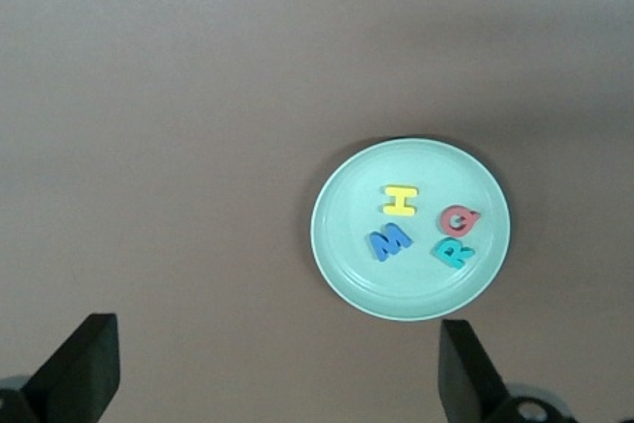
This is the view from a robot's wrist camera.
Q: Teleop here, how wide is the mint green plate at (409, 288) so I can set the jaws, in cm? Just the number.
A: 19.8
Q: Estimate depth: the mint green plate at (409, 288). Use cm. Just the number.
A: 58.7
